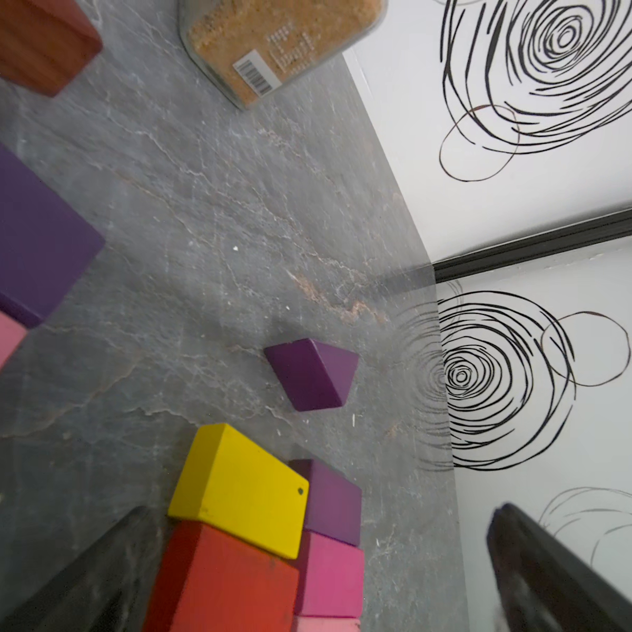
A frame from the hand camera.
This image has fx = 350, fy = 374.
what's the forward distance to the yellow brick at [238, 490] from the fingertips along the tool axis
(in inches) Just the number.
1.0
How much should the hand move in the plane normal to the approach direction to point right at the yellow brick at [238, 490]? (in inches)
left 1.2 and down 0.9
